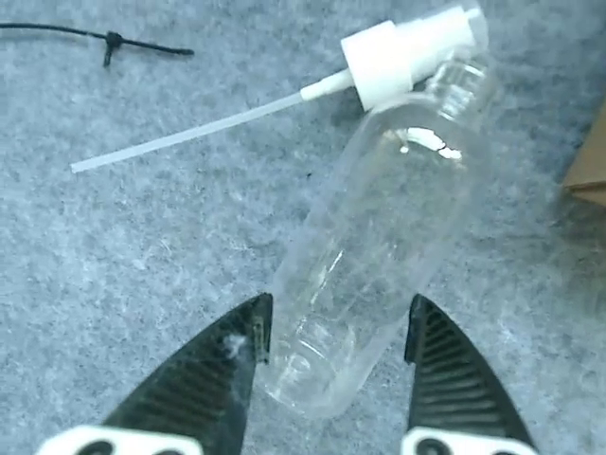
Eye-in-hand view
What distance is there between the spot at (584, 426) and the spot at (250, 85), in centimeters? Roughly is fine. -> 16 centimeters
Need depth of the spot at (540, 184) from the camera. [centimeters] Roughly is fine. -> 14 centimeters
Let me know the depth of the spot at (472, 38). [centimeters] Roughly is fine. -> 12 centimeters
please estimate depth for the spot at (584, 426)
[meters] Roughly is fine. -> 0.14 meters
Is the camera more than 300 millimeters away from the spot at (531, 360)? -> no
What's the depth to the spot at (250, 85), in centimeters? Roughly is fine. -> 16 centimeters
